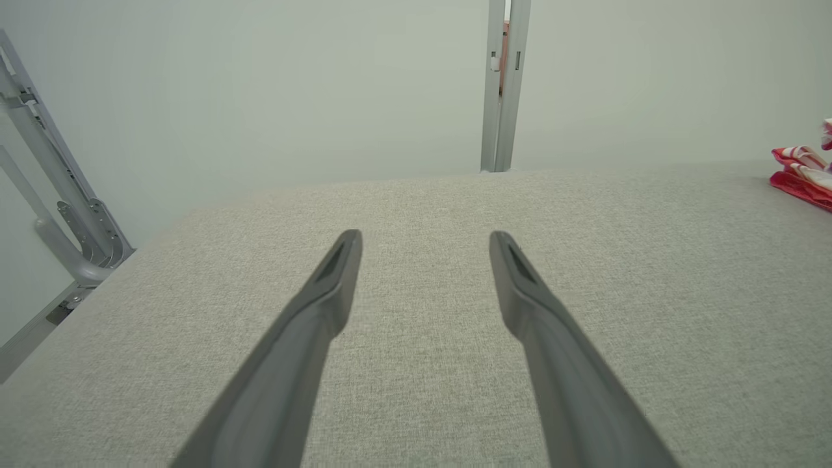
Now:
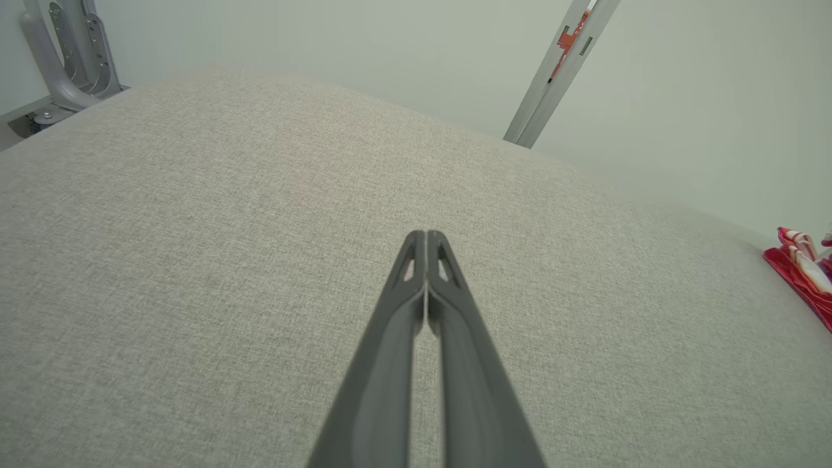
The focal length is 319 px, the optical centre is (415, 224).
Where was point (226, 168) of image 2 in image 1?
[213, 304]
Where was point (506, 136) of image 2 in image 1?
[482, 167]
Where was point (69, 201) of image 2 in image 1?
[85, 384]
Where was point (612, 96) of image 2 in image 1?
[561, 92]
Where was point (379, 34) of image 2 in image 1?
[333, 124]
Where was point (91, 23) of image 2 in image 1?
[94, 207]
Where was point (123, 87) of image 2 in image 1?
[133, 250]
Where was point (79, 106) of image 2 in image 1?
[100, 282]
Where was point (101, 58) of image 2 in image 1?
[111, 232]
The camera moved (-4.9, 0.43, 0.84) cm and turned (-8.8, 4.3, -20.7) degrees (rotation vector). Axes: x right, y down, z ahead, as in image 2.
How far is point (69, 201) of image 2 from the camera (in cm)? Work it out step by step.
Match in image 1: (85, 384)
Lens distortion: too large to triangulate
Estimated depth ~ 19.0 cm
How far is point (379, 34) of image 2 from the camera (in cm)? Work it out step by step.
Match in image 1: (333, 124)
Lens distortion: small
With the camera's turn undone = (333, 124) rotated by (8.8, -4.3, 20.7) degrees = (355, 36)
Parallax in x = 355 - 379 = -24 px
Pixels from centre = 355 - 415 = -60 px
Depth = (focal length * move right - pixels from centre * move ahead) / parallax = (319 * (-4.9) - (-60) * 0.84) / (-24) = (-1563.1 - (-50.4)) / (-24) = -1512.7 / (-24) = 63.0 cm
